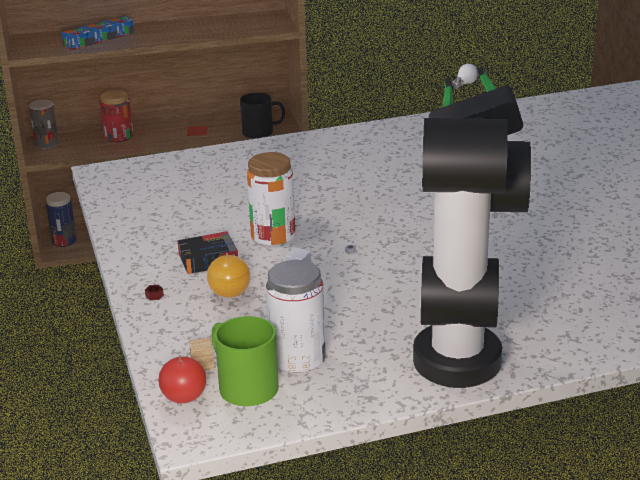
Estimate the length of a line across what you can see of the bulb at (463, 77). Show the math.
Real size ~ 4.3 cm
Edges: (454, 87), (474, 67)
Size in pixels = sqrt((474 - 454)**2 + (87 - 67)**2) = 28 px
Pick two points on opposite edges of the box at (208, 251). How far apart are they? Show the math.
Real size ~ 9.3 cm
Edges: (180, 257), (235, 247)
Size in pixels = sqrt((235 - 180)**2 + (257 - 247)**2) = 56 px
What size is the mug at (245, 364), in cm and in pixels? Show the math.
Real size ~ 12.5 cm
Edges: (242, 316), (248, 405)
Size in pixels = sqrt((248 - 242)**2 + (405 - 316)**2) = 89 px
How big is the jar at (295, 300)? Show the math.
Real size ~ 16.1 cm
Edges: (294, 260), (297, 372)
Size in pixels = sqrt((297 - 294)**2 + (372 - 260)**2) = 112 px
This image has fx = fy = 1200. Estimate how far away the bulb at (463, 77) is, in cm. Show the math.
Depth = focal length * real size / size in pixels = 1200 * 4.3 / 28 = 184.3 cm
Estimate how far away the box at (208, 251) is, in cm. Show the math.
Depth = focal length * real size / size in pixels = 1200 * 9.3 / 56 = 199.3 cm
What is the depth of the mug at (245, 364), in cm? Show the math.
Depth = focal length * real size / size in pixels = 1200 * 12.5 / 89 = 168.5 cm
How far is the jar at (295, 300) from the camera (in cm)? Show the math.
Depth = focal length * real size / size in pixels = 1200 * 16.1 / 112 = 172.5 cm
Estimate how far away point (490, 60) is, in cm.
461.4
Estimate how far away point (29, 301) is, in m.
3.190
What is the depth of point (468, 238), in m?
1.582
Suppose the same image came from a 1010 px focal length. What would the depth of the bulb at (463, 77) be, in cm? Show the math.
Depth = focal length * real size / size in pixels = 1010 * 4.3 / 28 = 155.1 cm
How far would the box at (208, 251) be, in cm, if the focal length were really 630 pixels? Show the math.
Depth = focal length * real size / size in pixels = 630 * 9.3 / 56 = 104.6 cm
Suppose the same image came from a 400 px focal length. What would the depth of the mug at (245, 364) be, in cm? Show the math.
Depth = focal length * real size / size in pixels = 400 * 12.5 / 89 = 56.2 cm
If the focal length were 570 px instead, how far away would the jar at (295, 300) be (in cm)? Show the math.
Depth = focal length * real size / size in pixels = 570 * 16.1 / 112 = 81.9 cm
